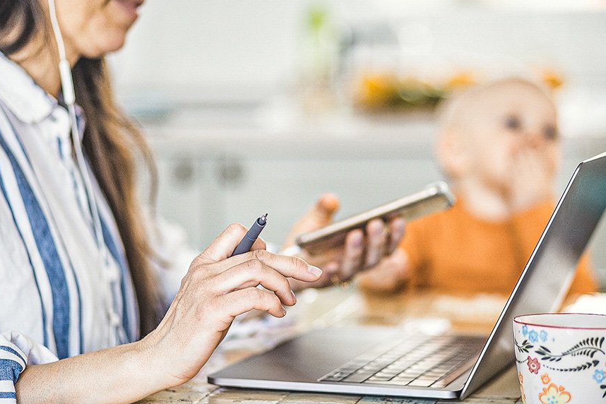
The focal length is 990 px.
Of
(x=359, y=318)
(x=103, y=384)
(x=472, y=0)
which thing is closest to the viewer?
(x=103, y=384)

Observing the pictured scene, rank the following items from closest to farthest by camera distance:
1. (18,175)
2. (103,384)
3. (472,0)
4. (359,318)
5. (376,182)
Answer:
(103,384)
(18,175)
(359,318)
(376,182)
(472,0)

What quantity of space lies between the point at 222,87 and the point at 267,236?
1324 millimetres

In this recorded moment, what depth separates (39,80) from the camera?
4.19 feet

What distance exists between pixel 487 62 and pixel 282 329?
9.98 feet

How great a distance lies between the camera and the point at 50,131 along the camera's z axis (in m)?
1.25

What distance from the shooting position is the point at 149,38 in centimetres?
445

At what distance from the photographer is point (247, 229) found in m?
0.94

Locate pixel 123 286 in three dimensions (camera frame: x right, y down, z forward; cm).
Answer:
(-23, 11, 131)

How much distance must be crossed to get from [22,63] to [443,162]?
39.9 inches

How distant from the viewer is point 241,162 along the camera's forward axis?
10.4 ft

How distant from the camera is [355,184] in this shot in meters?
3.11

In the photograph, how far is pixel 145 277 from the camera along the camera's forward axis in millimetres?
1366

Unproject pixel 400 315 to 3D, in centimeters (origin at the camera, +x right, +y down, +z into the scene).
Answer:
(14, 16, 139)

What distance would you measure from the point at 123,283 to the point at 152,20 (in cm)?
327

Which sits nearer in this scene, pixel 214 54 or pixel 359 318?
pixel 359 318

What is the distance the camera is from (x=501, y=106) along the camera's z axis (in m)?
2.01

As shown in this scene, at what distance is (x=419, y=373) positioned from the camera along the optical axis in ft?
3.26

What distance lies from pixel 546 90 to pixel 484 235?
0.37m

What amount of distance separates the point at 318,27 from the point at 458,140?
79.9 inches

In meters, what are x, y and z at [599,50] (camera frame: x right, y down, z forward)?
(1.25, -0.64, 4.16)

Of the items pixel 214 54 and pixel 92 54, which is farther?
pixel 214 54

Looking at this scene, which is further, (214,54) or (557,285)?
(214,54)
